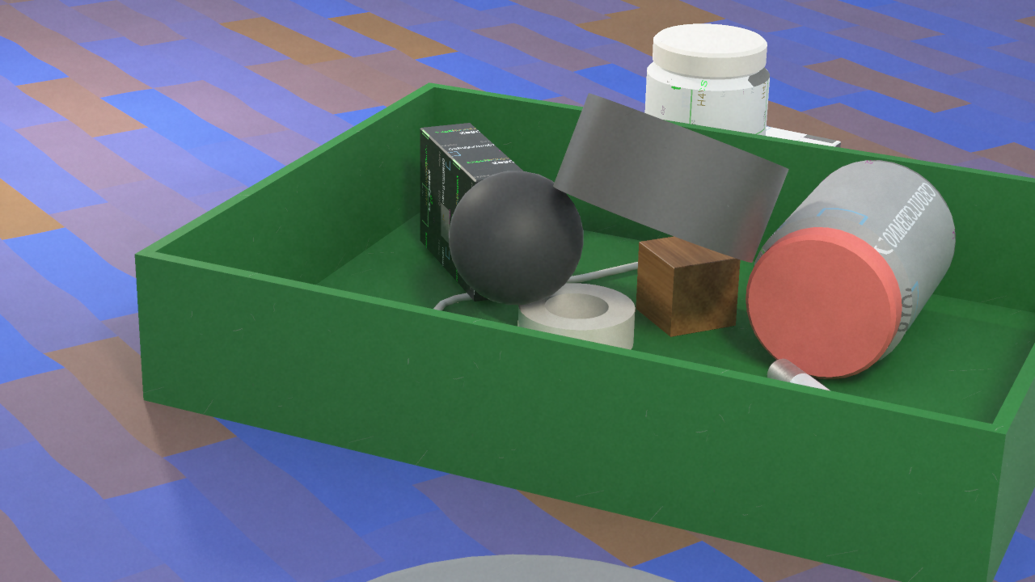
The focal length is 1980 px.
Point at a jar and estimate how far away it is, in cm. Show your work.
Location: (851, 269)
Edge pixels: (783, 222), (917, 314)
Apparent size = √((917 - 783)² + (314 - 222)²) = 163 px
Real size ≈ 7.8 cm
Distance from the camera = focal length × real size / apparent size = 1980 × 7.8 / 163 = 94.7 cm
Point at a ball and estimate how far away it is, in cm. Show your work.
Location: (516, 238)
Edge pixels: (468, 191), (563, 285)
Apparent size = √((563 - 468)² + (285 - 191)²) = 134 px
Real size ≈ 6.5 cm
Distance from the camera = focal length × real size / apparent size = 1980 × 6.5 / 134 = 96.0 cm
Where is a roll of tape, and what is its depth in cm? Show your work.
Location: (670, 178)
Edge pixels: (571, 140), (769, 216)
Apparent size = √((769 - 571)² + (216 - 140)²) = 212 px
Real size ≈ 10.0 cm
Distance from the camera = focal length × real size / apparent size = 1980 × 10.0 / 212 = 93.4 cm
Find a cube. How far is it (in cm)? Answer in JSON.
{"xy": [686, 286], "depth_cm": 100.3}
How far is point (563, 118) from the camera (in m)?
1.126
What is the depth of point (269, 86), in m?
1.398
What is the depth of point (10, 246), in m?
1.113
